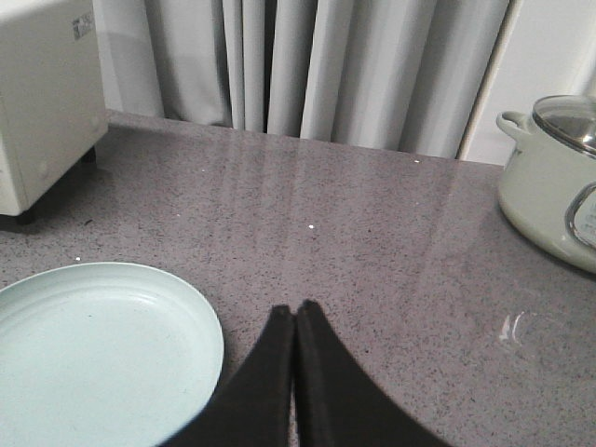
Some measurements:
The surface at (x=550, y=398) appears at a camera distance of fifteen inches.
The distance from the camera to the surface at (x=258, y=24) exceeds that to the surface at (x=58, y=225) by seven inches.
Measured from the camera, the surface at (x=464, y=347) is sixteen inches away.
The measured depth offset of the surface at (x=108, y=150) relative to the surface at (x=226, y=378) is ten inches.
